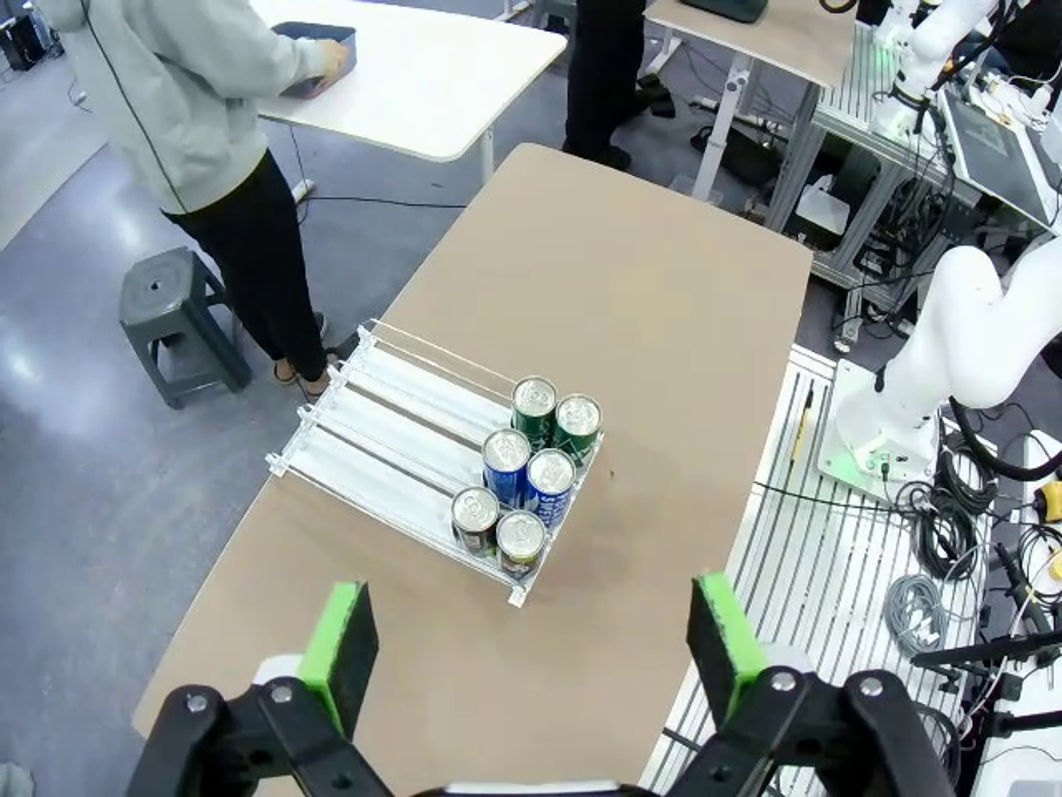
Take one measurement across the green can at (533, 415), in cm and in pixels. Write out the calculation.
Actual span ~ 4.7 cm
Endpoints: (513, 415), (555, 415)
Span in pixels = 555 - 513 = 42 px
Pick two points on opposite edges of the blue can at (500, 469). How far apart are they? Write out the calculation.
Actual span ~ 4.5 cm
Endpoints: (485, 469), (526, 469)
Span in pixels = 526 - 485 = 41 px
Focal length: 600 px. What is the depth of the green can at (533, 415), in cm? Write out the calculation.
Depth = focal length * actual span / span in pixels = 600 * 4.7 / 42 = 67.1 cm
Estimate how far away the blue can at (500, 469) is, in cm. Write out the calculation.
Depth = focal length * actual span / span in pixels = 600 * 4.5 / 41 = 65.9 cm
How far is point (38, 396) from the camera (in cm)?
176.3
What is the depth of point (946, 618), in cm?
78.9
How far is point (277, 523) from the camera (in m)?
0.73
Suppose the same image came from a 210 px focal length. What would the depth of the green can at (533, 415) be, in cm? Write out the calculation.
Depth = focal length * actual span / span in pixels = 210 * 4.7 / 42 = 23.5 cm
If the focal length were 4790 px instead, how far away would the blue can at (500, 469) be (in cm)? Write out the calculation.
Depth = focal length * actual span / span in pixels = 4790 * 4.5 / 41 = 525.7 cm
